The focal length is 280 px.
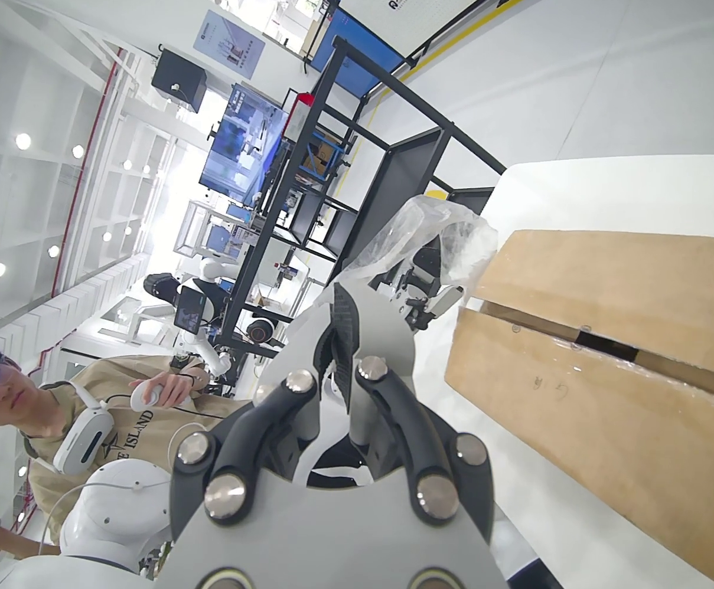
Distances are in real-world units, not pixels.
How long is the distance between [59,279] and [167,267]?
155.2cm

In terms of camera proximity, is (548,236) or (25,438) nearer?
(548,236)

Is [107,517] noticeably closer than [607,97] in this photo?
Yes

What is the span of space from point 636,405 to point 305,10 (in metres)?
5.098

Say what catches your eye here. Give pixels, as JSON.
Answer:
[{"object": "film", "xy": [466, 250]}]

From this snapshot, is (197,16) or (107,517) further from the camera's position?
(197,16)

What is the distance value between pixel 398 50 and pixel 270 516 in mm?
3794

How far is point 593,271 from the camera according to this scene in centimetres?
30.4

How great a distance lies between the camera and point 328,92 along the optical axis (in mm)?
663

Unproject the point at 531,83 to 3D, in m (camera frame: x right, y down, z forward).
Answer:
(1.000, -1.203, 1.572)

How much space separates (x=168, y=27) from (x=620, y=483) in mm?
5168

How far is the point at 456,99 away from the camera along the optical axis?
7.196ft

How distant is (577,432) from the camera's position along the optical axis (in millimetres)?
270

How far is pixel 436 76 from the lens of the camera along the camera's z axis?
259.2cm

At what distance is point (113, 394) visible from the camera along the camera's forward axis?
682 mm

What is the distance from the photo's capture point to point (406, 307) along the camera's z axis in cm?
42.0

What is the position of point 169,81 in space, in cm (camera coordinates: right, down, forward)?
(-248.1, -280.1, 341.7)

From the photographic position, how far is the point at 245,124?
12.265 ft
